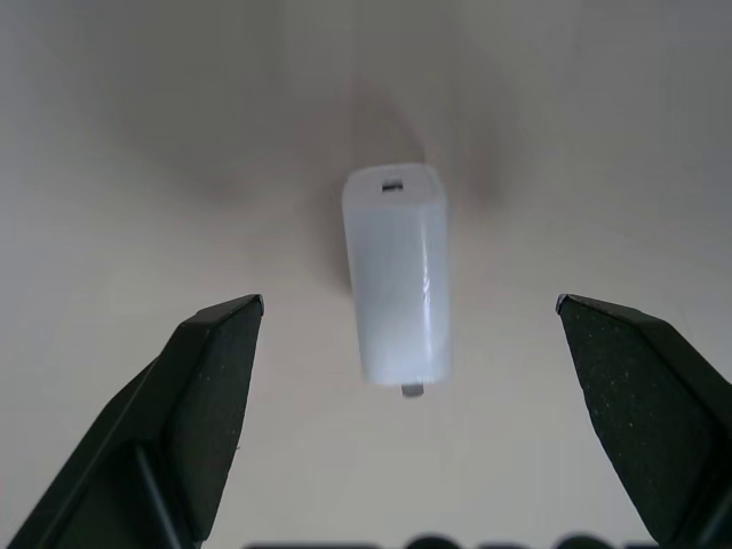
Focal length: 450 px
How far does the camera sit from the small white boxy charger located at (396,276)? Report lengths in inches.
4.0 in.
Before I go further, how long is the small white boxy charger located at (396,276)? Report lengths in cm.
5.5 cm.
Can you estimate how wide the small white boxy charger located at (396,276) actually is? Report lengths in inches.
0.9 in.
